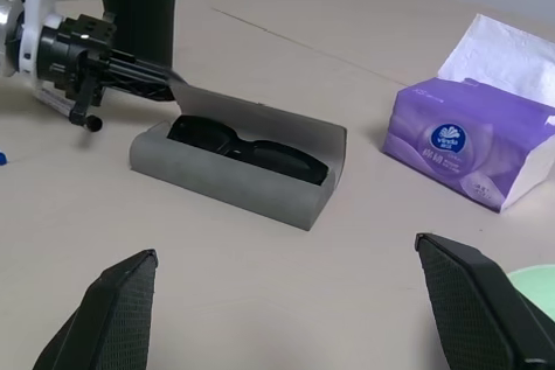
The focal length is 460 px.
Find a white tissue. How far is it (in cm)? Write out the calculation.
Location: (504, 57)
Edges: (513, 94), (537, 37)
Span in the image = √((537 - 513)² + (94 - 37)²) = 62 px
True span ≈ 4.9 cm
Distance from the camera = focal length · true span / span in the image = 460 · 4.9 / 62 = 36.4 cm
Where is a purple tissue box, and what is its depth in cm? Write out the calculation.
Location: (485, 141)
Edges: (459, 191), (495, 88)
Span in the image = √((495 - 459)² + (191 - 88)²) = 109 px
True span ≈ 9.1 cm
Distance from the camera = focal length · true span / span in the image = 460 · 9.1 / 109 = 38.4 cm
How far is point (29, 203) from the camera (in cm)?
32.3
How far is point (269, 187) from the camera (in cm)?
33.2
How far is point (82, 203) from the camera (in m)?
0.33
